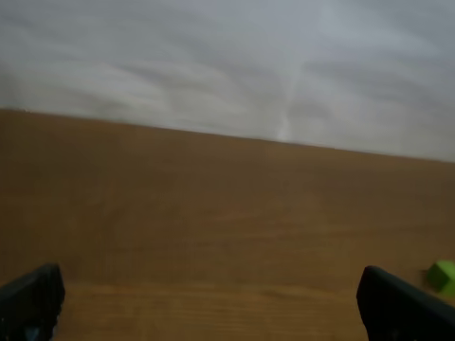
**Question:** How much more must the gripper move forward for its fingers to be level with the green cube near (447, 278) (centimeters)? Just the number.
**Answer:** 20.5

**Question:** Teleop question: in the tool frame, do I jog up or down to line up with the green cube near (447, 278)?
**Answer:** down

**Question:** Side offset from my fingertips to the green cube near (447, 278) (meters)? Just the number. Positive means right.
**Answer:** 0.265

